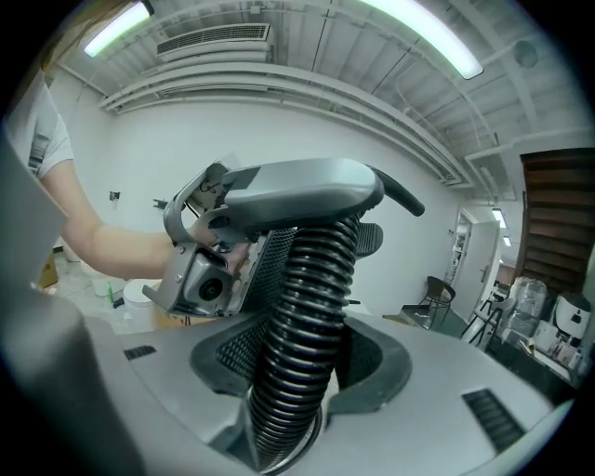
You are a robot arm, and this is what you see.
Does the point at [388, 223] sit beyond the 4 feet mark from the camera?
Yes
Give the depth of the point at [379, 206] relative to the camera. [feet]
5.2 feet
Please compare the point at [341, 122] and the point at [387, 125] and say which is nearer to the camera.
The point at [387, 125]
